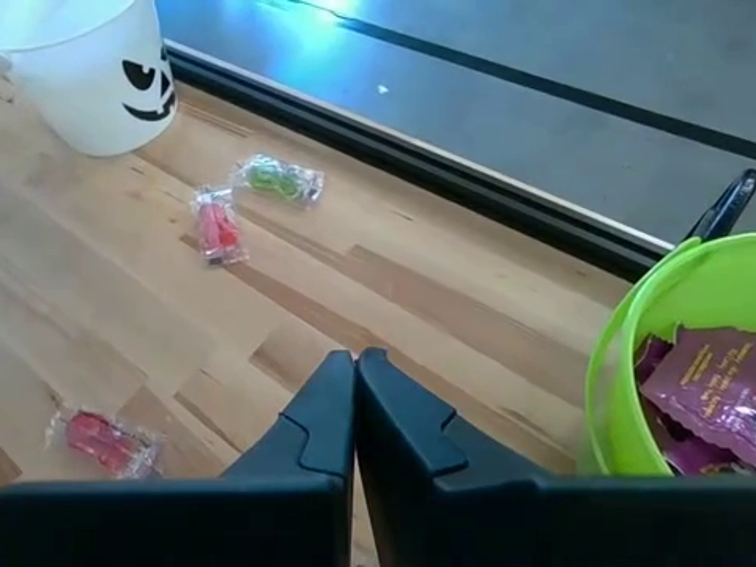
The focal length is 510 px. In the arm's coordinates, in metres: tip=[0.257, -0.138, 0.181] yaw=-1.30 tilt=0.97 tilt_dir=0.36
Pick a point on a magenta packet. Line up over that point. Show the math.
Magenta packet: pixel (725, 385)
Going straight down, the gripper lands at: (379, 526)
Error right in the picture ~ 0.147 m
Error up in the picture ~ 0.037 m
Picture right, in the arm's axes = (cos(yaw), sin(yaw)) = (cos(-1.30), sin(-1.30)) = (0.267, -0.964)
Picture up, in the arm's axes = (-sin(yaw), cos(yaw)) = (0.964, 0.267)
Move = error right * picture right + error up * picture up = 0.147 * (0.267, -0.964) + 0.037 * (0.964, 0.267) = (0.075, -0.132) m
Goal = tip + move = (0.257, -0.138) + (0.075, -0.132) = (0.332, -0.270) m
Length of the move = sqrt(0.075**2 + (-0.132)**2) = 0.152 m
Already lined up (within 0.02 m)? 0.152 >= 0.02, so no
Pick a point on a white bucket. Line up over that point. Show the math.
White bucket: pixel (76, 49)
Going straight down, the gripper lands at: (379, 526)
Error right in the picture ~ -0.187 m
Error up in the picture ~ 0.293 m
Picture right, in the arm's axes = (cos(yaw), sin(yaw)) = (cos(-1.30), sin(-1.30)) = (0.267, -0.964)
Picture up, in the arm's axes = (-sin(yaw), cos(yaw)) = (0.964, 0.267)
Move = error right * picture right + error up * picture up = -0.187 * (0.267, -0.964) + 0.293 * (0.964, 0.267) = (0.233, 0.258) m
Goal = tip + move = (0.257, -0.138) + (0.233, 0.258) = (0.490, 0.120) m
Length of the move = sqrt(0.233**2 + 0.258**2) = 0.348 m
Already lined up (within 0.02 m)? 0.348 >= 0.02, so no
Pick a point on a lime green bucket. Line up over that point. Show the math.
Lime green bucket: pixel (728, 281)
Going straight down, the gripper lands at: (379, 526)
Error right in the picture ~ 0.155 m
Error up in the picture ~ 0.075 m
Picture right, in the arm's axes = (cos(yaw), sin(yaw)) = (cos(-1.30), sin(-1.30)) = (0.267, -0.964)
Picture up, in the arm's axes = (-sin(yaw), cos(yaw)) = (0.964, 0.267)
Move = error right * picture right + error up * picture up = 0.155 * (0.267, -0.964) + 0.075 * (0.964, 0.267) = (0.114, -0.129) m
Goal = tip + move = (0.257, -0.138) + (0.114, -0.129) = (0.371, -0.267) m
Length of the move = sqrt(0.114**2 + (-0.129)**2) = 0.172 m
Already lined up (within 0.02 m)? 0.172 >= 0.02, so no
